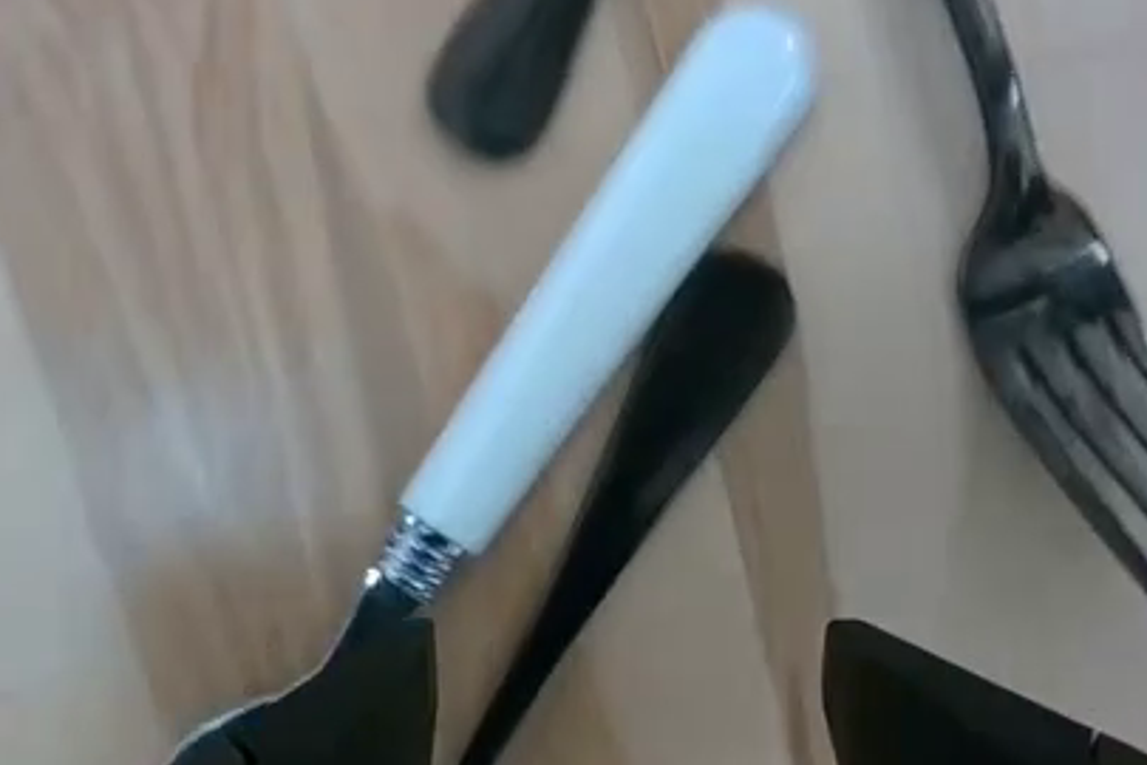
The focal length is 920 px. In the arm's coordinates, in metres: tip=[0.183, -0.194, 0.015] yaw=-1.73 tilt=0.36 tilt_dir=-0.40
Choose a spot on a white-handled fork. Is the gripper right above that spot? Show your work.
White-handled fork: at (596, 296)
Going straight down, the gripper lands at: (607, 636)
Error right in the image ≈ -0.002 m
Error up in the image ≈ 0.047 m
Image right, in the arm's axes = (cos(yaw), sin(yaw)) = (cos(-1.73), sin(-1.73)) = (-0.159, -0.987)
Image up, in the arm's axes = (-sin(yaw), cos(yaw)) = (0.987, -0.159)
Move = error right · image right + error up · image up = -0.002 · (-0.159, -0.987) + 0.047 · (0.987, -0.159) = (0.047, -0.005) m
New position = tip + move = (0.183, -0.194) + (0.047, -0.005) = (0.230, -0.199) m
Distance to move = √(0.047² + (-0.005)²) = 0.047 m
Lined up (within 0.02 m)? 0.047 ≥ 0.02, so no
